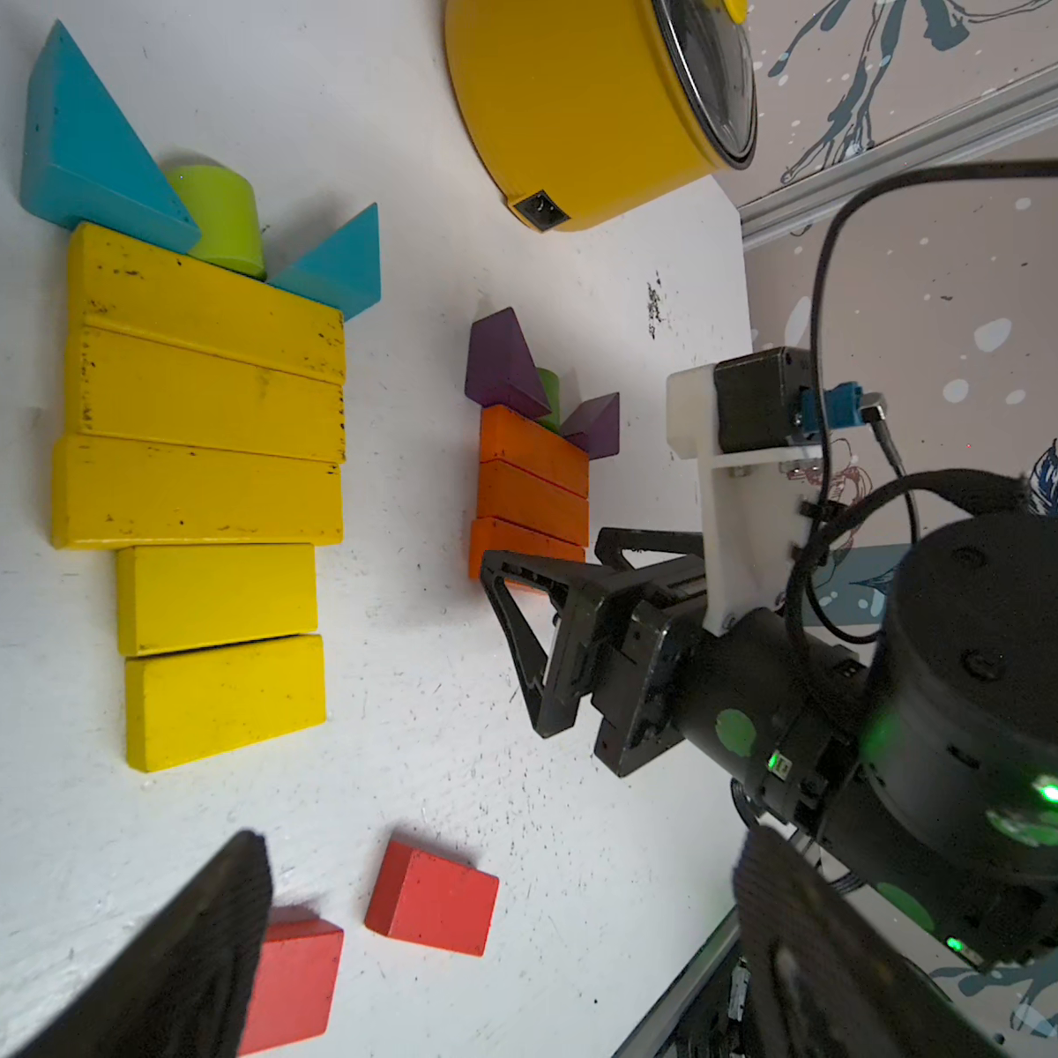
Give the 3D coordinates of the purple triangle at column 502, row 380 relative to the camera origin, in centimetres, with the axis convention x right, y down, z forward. 0.0, -6.5, 30.1
